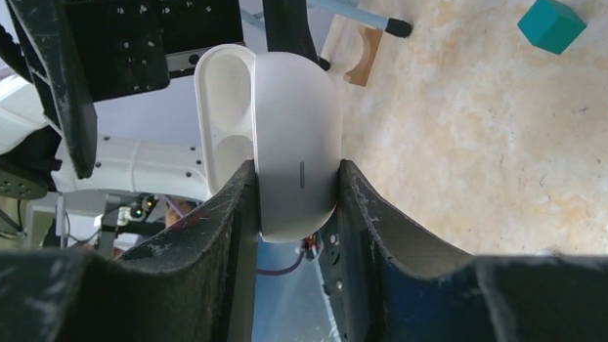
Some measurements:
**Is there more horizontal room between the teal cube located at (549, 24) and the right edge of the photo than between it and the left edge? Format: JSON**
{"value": "no"}

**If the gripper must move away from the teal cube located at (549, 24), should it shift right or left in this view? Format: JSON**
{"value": "left"}

